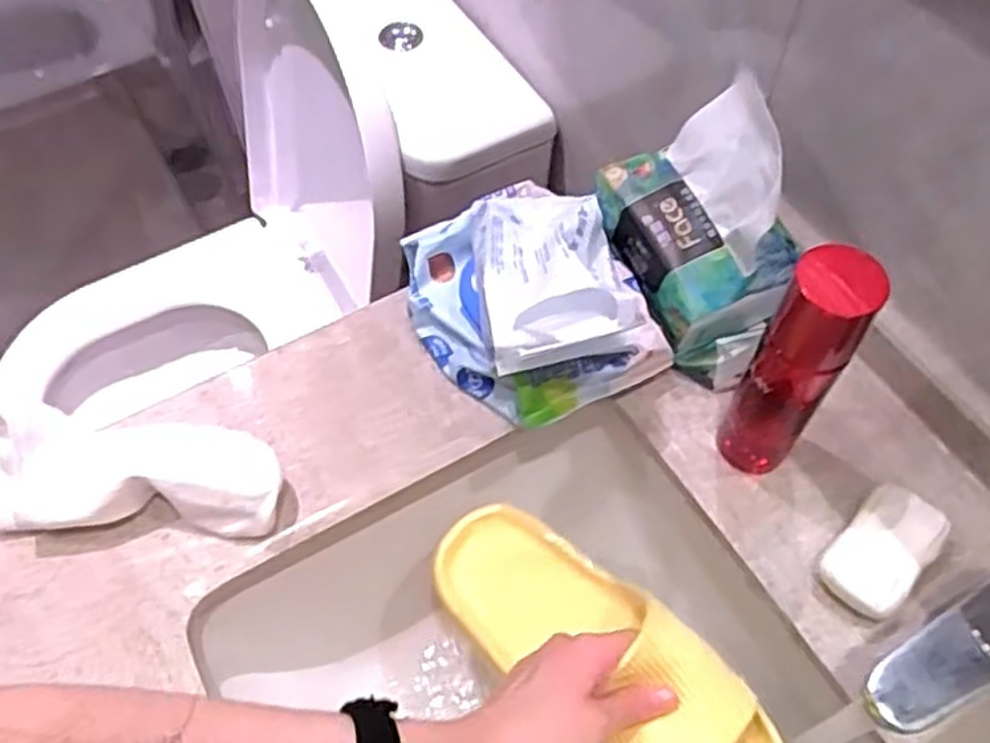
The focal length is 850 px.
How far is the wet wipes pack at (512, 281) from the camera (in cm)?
56.6
